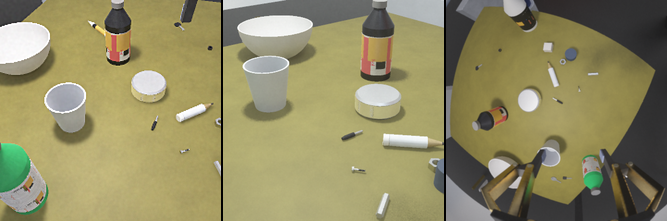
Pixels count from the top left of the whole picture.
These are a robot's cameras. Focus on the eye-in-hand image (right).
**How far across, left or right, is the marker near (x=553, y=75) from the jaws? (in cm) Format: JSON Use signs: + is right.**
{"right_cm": -6.8}

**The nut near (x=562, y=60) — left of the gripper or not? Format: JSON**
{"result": true}

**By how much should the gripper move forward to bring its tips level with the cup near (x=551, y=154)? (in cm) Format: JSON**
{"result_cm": 28.7}

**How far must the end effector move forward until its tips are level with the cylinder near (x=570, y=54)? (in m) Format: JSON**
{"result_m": 0.263}

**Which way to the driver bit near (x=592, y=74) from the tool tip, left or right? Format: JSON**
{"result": "right"}

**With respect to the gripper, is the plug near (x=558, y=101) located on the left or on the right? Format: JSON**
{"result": "left"}

